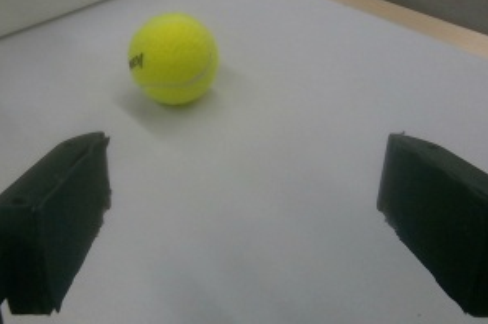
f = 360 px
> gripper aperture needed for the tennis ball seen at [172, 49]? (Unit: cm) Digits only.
6.3
